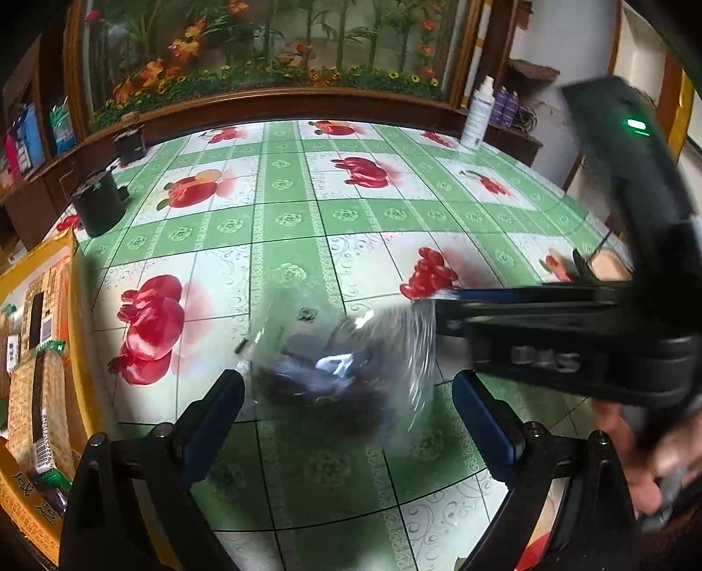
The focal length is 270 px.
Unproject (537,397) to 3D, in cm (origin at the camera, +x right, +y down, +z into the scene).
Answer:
(12.9, 7.0, 14.2)

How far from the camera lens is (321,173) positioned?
0.961 ft

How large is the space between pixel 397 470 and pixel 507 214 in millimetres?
321

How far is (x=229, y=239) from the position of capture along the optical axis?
0.668 feet

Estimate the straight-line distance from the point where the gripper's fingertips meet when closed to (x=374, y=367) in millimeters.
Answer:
19

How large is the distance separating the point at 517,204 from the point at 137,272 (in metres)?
0.467

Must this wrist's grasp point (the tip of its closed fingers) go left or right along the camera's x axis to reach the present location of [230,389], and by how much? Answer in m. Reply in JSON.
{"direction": "left", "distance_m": 0.047}

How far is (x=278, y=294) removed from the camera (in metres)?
0.174

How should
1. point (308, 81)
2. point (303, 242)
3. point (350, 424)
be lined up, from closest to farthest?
1. point (350, 424)
2. point (303, 242)
3. point (308, 81)

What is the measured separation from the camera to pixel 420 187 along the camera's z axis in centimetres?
29.9

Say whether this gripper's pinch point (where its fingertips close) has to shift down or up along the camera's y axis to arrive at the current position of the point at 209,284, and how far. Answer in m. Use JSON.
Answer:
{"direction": "up", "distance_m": 0.042}

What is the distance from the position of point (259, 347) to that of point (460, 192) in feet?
0.996

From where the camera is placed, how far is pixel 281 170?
0.290 meters

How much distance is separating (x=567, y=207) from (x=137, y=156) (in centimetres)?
73.0

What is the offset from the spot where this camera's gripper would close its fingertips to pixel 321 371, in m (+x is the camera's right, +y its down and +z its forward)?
(-0.014, 0.007, 0.011)

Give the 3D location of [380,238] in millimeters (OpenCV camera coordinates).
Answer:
(27, -48, 223)

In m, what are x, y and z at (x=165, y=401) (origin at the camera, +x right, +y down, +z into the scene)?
(-0.103, 0.060, 0.117)

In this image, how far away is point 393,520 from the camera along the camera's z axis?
0.095 meters

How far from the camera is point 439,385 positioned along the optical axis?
145mm

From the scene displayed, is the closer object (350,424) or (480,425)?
(480,425)

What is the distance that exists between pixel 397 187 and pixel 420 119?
111.0cm

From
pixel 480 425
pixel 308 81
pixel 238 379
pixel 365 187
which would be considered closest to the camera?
pixel 480 425

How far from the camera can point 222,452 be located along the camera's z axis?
0.353ft

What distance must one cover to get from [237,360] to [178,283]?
8.2cm

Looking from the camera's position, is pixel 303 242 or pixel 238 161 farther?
pixel 238 161

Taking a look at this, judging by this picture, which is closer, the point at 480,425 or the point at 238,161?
the point at 480,425

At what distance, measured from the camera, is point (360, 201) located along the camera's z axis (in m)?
0.257
